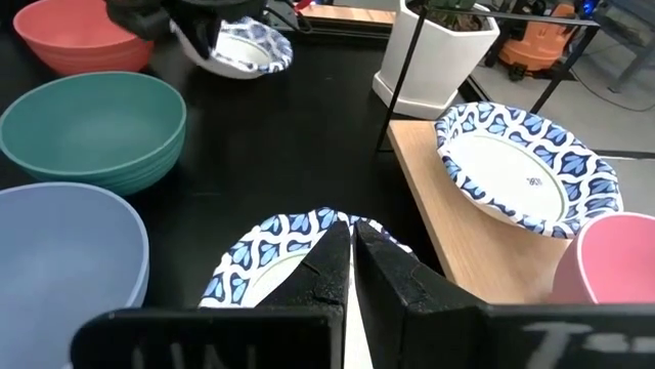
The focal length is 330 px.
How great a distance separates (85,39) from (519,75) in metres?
2.672

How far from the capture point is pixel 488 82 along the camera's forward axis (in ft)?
7.558

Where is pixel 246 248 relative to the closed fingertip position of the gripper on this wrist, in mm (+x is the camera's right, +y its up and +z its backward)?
(-75, -34, -163)

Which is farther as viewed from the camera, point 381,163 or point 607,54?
point 607,54

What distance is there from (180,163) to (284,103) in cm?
17.1

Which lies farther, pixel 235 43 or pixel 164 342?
pixel 235 43

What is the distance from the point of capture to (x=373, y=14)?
2.279 ft

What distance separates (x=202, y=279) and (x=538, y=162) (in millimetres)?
375

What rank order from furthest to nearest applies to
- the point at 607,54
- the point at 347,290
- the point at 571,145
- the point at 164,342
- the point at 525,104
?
the point at 607,54 → the point at 525,104 → the point at 571,145 → the point at 347,290 → the point at 164,342

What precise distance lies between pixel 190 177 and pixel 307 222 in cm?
14.8

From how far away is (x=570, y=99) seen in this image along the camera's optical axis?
2.304m

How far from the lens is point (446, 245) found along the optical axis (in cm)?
29.7

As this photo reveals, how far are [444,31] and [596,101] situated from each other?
2.661 meters

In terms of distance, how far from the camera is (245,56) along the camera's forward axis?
0.512 m

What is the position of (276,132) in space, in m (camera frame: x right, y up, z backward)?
(-0.063, 0.066, -0.430)

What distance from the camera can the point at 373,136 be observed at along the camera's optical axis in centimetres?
45.2

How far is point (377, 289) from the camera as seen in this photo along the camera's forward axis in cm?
7.0

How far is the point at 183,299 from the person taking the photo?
27.5 centimetres

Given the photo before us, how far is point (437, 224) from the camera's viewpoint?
31.1 centimetres

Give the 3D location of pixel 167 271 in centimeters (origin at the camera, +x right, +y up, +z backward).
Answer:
(-13.8, -7.6, -28.9)

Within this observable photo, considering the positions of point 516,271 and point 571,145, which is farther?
point 571,145

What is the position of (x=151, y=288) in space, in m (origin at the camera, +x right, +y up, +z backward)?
(-0.145, -0.087, -0.277)

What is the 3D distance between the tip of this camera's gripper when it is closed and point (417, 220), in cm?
27.4

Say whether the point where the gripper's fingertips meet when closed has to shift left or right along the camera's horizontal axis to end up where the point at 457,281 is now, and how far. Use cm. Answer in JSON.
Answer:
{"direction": "right", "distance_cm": 9.8}

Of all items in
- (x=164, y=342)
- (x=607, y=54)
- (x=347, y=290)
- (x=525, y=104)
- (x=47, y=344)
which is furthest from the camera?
(x=607, y=54)

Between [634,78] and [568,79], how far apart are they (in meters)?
0.676

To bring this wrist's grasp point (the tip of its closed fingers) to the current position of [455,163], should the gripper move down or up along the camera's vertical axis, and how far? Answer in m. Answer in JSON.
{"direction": "up", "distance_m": 0.037}
